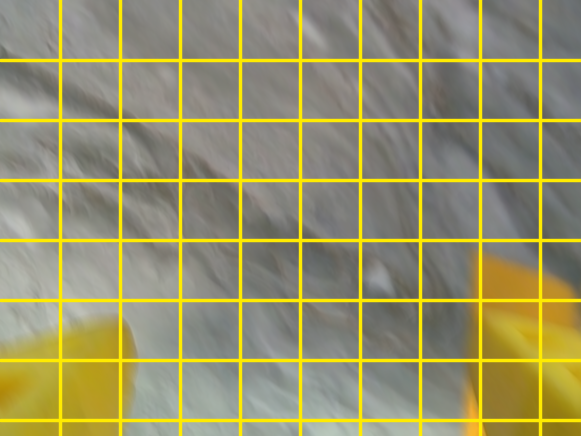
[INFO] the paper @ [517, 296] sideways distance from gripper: Right 0.159 m.
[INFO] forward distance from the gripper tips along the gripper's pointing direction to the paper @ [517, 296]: 0.197 m.
